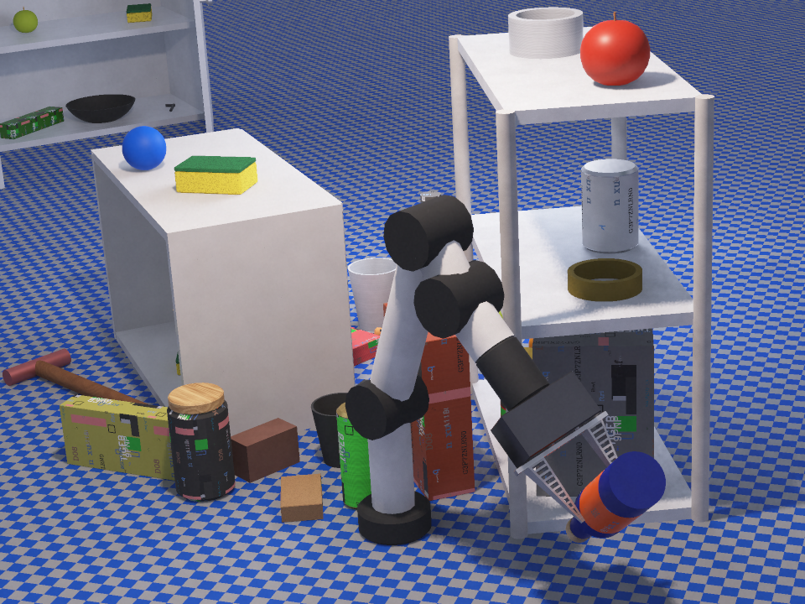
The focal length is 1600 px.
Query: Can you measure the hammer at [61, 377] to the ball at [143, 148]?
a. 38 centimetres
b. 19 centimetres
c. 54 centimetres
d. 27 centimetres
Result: a
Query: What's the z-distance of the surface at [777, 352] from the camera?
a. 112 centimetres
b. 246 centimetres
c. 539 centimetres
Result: b
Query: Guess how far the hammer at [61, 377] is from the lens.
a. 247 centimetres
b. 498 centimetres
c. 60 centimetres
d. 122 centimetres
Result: a
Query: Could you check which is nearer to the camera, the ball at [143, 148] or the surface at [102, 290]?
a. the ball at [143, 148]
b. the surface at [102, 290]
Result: a
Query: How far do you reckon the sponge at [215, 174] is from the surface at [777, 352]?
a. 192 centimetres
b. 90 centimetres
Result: b
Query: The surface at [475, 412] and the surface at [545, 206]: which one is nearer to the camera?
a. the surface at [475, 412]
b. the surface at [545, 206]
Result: a
